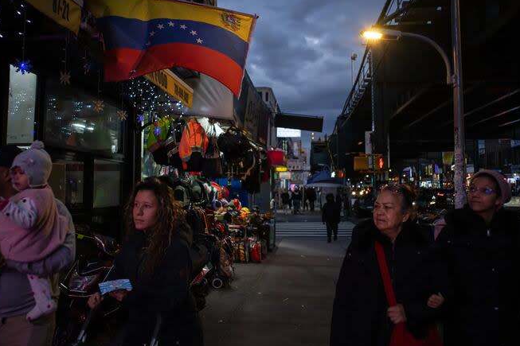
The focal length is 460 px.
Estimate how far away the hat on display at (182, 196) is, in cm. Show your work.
Edge pixels: (178, 185), (183, 208)
Physical span ≈ 38.5 cm
Apparent span = √((183 − 178)² + (208 − 185)²) = 24 px
Depth = focal length × physical span ÷ apparent span = 460 × 38.5 ÷ 24 = 737.9 cm
